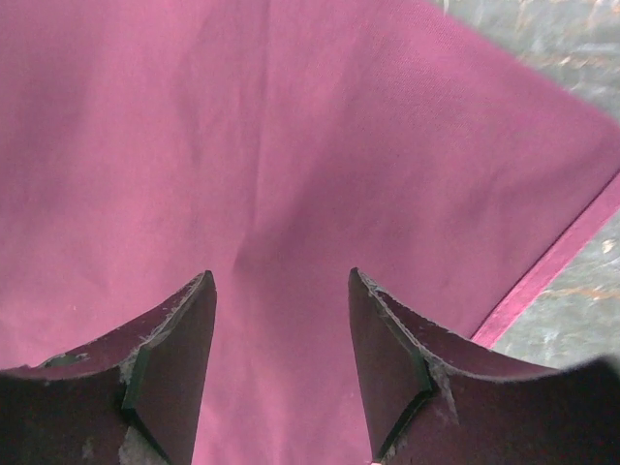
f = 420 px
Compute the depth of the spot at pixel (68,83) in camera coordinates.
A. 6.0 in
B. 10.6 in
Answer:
A
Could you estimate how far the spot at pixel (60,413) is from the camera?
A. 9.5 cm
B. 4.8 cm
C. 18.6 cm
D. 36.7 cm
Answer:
B
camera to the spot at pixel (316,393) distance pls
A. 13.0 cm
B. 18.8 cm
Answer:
B
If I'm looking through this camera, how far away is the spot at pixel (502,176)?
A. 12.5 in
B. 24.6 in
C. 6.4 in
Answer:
C
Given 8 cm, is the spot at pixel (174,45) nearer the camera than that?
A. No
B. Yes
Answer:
A
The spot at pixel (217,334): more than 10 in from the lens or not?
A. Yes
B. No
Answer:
B
